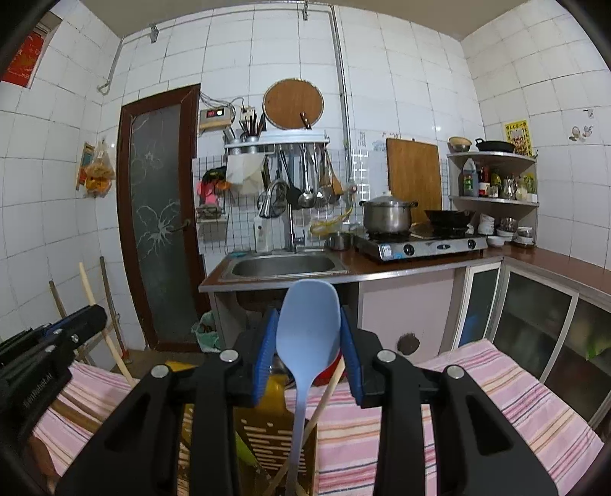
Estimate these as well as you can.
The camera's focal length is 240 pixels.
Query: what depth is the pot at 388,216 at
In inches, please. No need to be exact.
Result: roughly 41 in
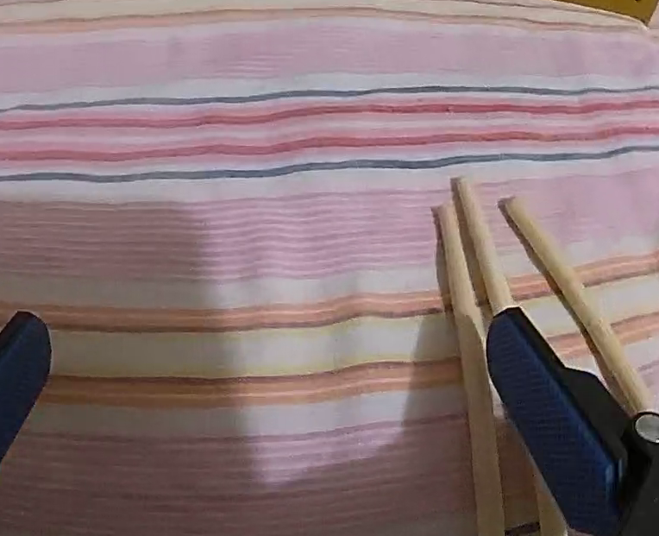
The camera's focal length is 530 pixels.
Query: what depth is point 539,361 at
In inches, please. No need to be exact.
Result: roughly 4 in
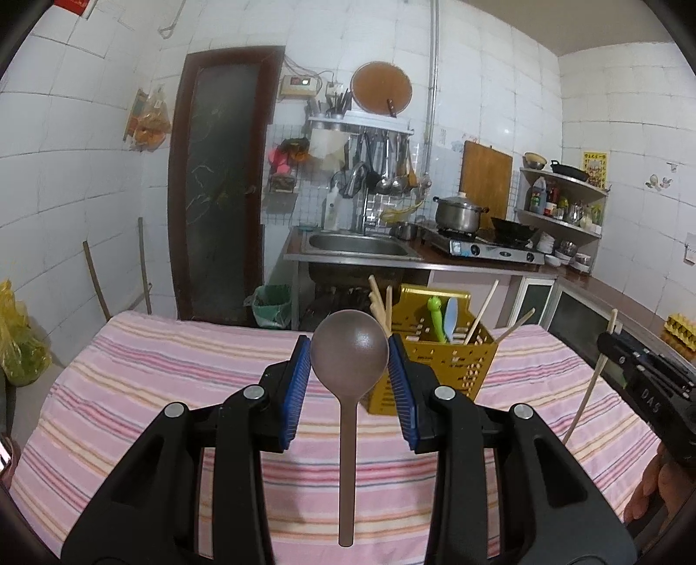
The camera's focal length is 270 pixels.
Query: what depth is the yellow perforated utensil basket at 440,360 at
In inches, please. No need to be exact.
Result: roughly 12 in
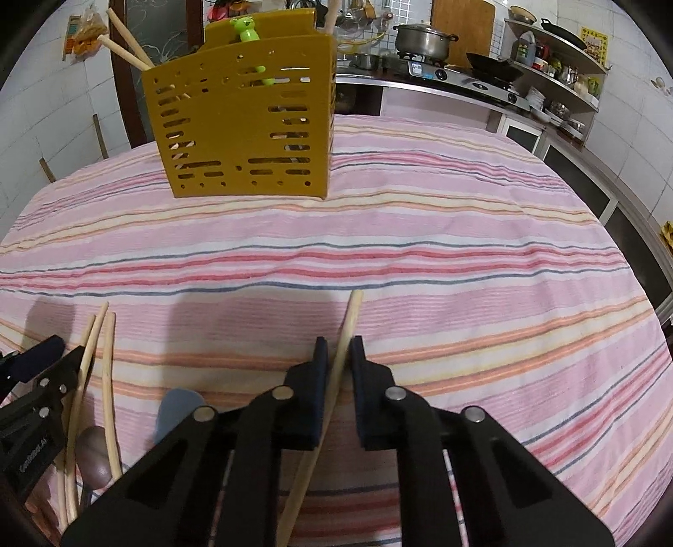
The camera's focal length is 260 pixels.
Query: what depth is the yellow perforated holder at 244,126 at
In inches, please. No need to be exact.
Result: roughly 6 in
